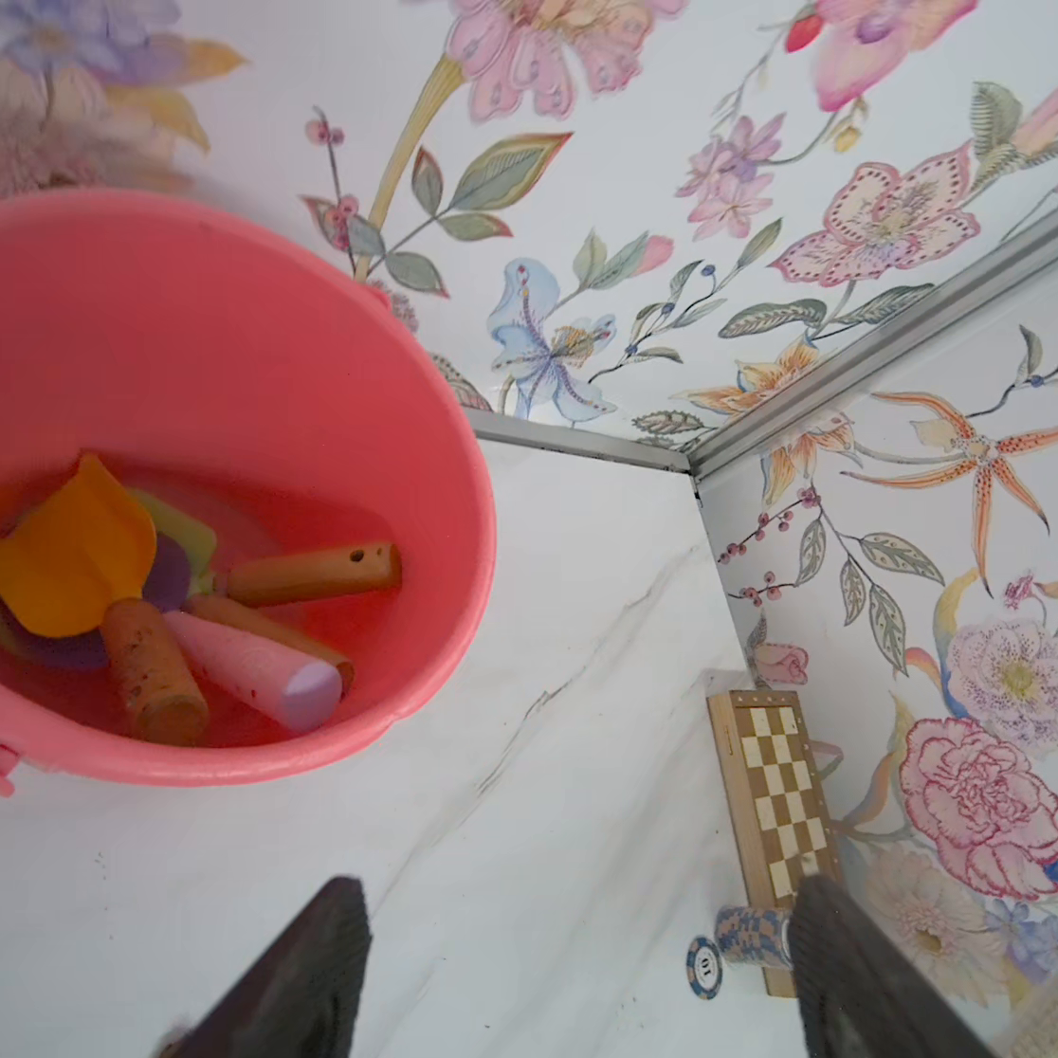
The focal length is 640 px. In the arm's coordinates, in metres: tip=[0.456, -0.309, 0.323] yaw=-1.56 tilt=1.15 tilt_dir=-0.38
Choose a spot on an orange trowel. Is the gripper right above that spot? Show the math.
Orange trowel: pixel (70, 561)
Spot straight below the gripper: (149, 945)
Error right in the image ≈ -0.083 m
Error up in the image ≈ 0.143 m
Image right, in the arm's axes = (cos(yaw), sin(yaw)) = (cos(-1.56), sin(-1.56)) = (0.011, -1.000)
Image up, in the arm's axes = (-sin(yaw), cos(yaw)) = (1.000, 0.011)
Move = error right * image right + error up * image up = -0.083 * (0.011, -1.000) + 0.143 * (1.000, 0.011) = (0.142, 0.085) m
New position = tip + move = (0.456, -0.309) + (0.142, 0.085) = (0.598, -0.224) m
Length of the move = sqrt(0.142^2 + 0.085^2) = 0.165 m
Lined up (within 0.02 m)? 0.165 >= 0.02, so no
